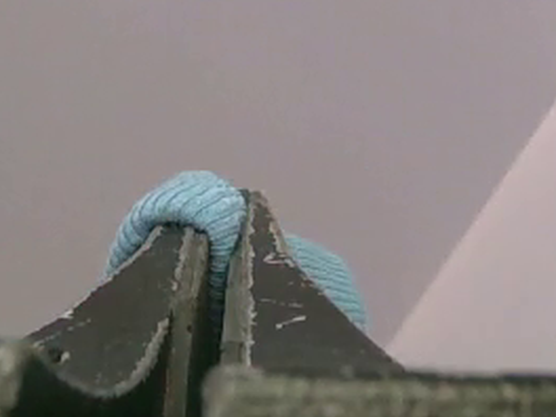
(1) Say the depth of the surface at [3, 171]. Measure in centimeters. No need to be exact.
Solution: The depth is 64 cm.
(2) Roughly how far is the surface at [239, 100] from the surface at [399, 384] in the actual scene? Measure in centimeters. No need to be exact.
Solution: Just about 67 cm.
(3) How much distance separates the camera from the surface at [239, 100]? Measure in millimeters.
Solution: Around 700 mm.
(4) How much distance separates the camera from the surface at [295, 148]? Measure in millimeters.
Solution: Looks like 768 mm.
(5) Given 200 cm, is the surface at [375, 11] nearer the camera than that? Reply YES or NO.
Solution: YES
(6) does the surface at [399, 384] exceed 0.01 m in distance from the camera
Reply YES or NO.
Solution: YES
